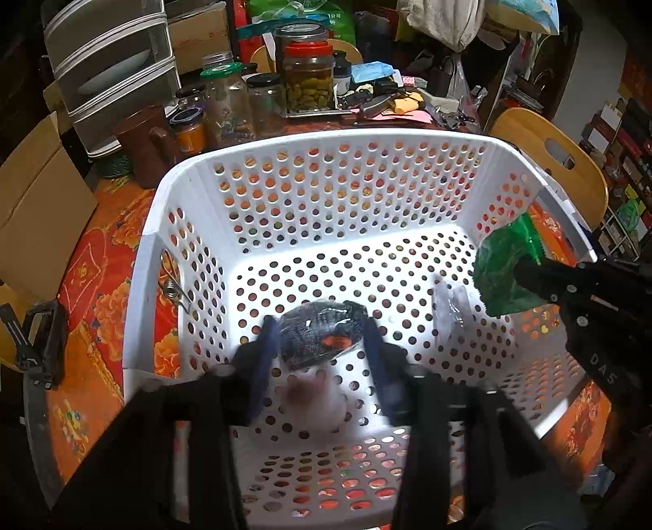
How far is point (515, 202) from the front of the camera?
18.5cm

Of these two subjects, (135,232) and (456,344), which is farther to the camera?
(135,232)

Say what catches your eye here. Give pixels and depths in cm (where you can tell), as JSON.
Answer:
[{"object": "clear bag", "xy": [450, 305]}, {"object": "white basket", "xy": [346, 140], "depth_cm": 16.9}]

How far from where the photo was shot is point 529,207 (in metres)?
0.169

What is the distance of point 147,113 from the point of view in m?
0.260

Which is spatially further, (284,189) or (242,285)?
(242,285)

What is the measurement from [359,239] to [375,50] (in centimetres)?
94.2

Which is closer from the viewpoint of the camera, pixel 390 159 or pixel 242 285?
pixel 390 159

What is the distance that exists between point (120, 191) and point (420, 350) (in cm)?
48.9

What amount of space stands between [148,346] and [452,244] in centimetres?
28.2

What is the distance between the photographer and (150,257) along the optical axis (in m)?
0.106

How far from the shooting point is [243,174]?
6.72 inches

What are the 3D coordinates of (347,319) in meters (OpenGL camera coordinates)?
(0.020, -0.042, -0.170)

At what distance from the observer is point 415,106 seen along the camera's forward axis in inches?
16.25

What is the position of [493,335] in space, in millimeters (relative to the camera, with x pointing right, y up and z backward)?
(169, -74, -193)

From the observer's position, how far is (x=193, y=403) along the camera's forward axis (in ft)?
0.197

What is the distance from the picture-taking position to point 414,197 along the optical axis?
22.8cm

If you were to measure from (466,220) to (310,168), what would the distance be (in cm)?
19.4
